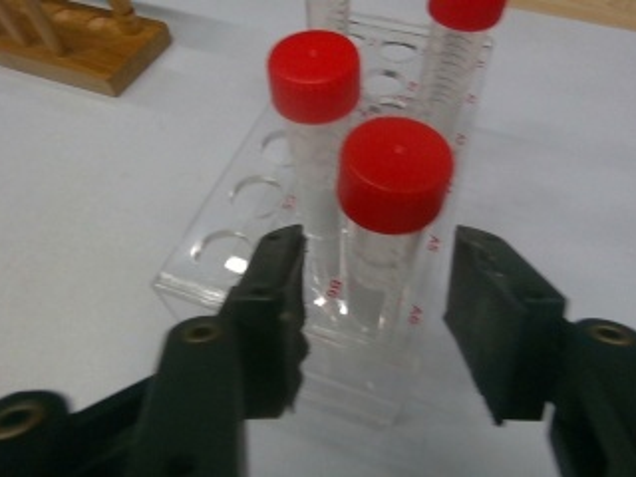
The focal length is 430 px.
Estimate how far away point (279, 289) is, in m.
0.075
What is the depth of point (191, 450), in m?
0.048
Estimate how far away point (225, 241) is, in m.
0.137
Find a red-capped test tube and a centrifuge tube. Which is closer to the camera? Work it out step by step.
Red-capped test tube: pixel (396, 171), depth: about 6.6 cm
Centrifuge tube: pixel (440, 108), depth: about 14.3 cm
Compare the depths: 6.6 < 14.3
Closer: red-capped test tube
